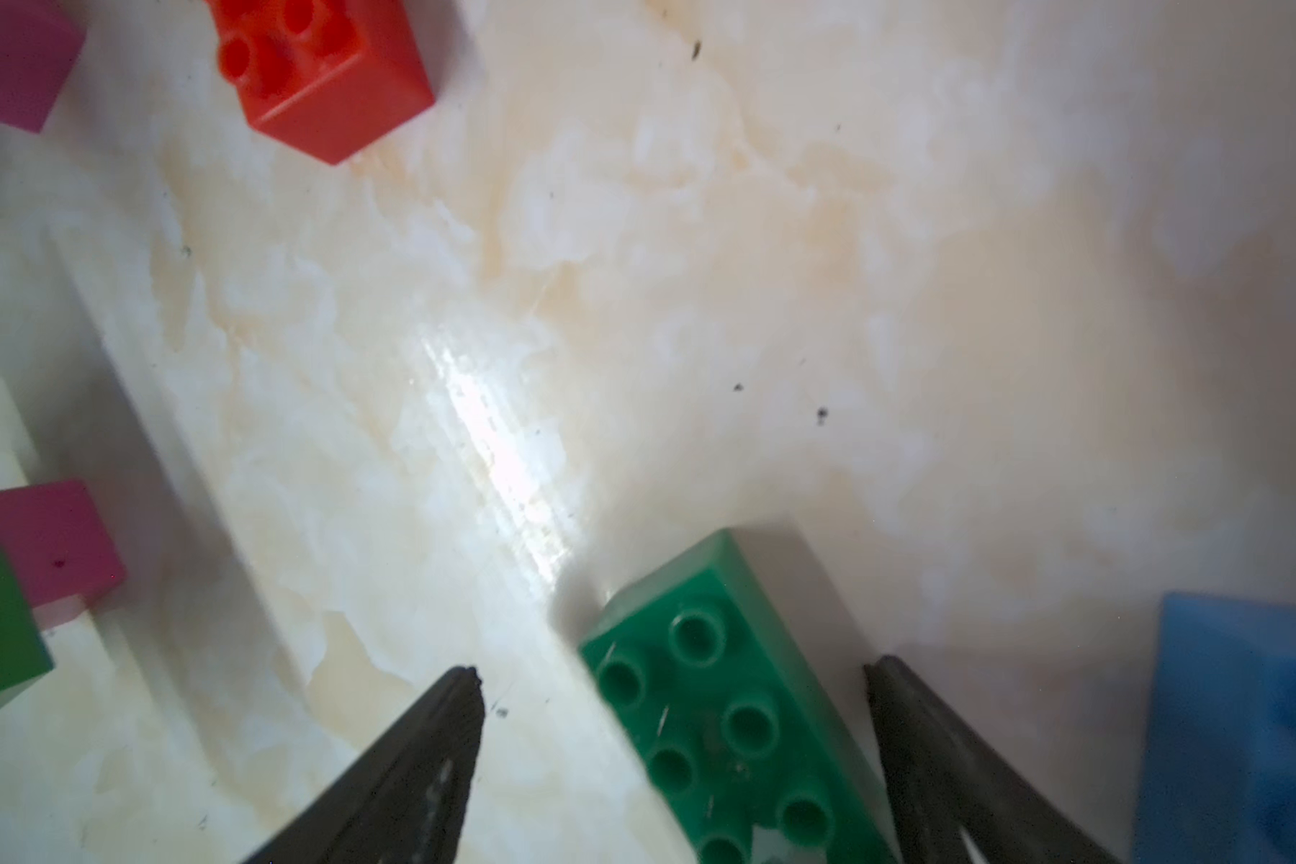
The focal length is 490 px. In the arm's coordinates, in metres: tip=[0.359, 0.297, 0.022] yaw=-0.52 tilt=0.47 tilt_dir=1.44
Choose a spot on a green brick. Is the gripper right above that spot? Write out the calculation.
Green brick: pixel (718, 718)
Going straight down, the gripper lands at: (680, 697)
Offset right in the image: about 0.008 m
Offset up in the image: about 0.001 m
Image right, in the arm's axes = (cos(yaw), sin(yaw)) = (cos(-0.52), sin(-0.52)) = (0.868, -0.497)
Image up, in the arm's axes = (-sin(yaw), cos(yaw)) = (0.497, 0.868)
Move = offset right * image right + offset up * image up = 0.008 * (0.868, -0.497) + 0.001 * (0.497, 0.868) = (0.007, -0.003) m
New position = tip + move = (0.359, 0.297) + (0.007, -0.003) = (0.366, 0.294) m
Distance to move = sqrt(0.007^2 + (-0.003)^2) = 0.008 m
Lined up (within 0.02 m)? 0.008 < 0.02, so yes
